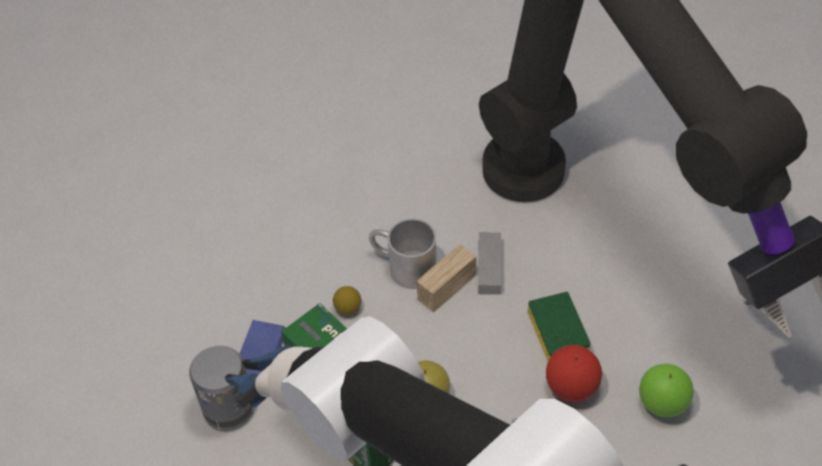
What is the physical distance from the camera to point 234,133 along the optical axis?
6.342 feet

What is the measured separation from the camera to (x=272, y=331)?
1661 mm

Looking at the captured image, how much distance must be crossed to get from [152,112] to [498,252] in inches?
26.27

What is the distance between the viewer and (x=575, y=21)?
1540mm

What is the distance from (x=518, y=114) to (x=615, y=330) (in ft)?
1.131

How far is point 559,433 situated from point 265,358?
0.511 metres

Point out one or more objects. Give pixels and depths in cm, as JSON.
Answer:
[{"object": "block", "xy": [446, 278], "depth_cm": 167.5}]

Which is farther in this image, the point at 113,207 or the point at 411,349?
the point at 113,207

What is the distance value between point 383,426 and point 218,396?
602mm

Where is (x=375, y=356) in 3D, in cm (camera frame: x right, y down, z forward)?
(-3.2, 11.3, 104.7)

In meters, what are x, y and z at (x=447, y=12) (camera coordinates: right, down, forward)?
(0.067, -0.404, 2.101)

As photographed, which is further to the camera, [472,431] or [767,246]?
[767,246]

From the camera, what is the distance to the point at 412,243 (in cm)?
174.8

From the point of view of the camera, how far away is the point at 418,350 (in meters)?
1.658

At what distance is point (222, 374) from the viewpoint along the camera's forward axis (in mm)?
1517

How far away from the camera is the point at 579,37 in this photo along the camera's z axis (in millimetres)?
2048

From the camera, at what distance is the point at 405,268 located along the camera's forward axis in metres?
1.685

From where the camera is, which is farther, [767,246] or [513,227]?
[513,227]
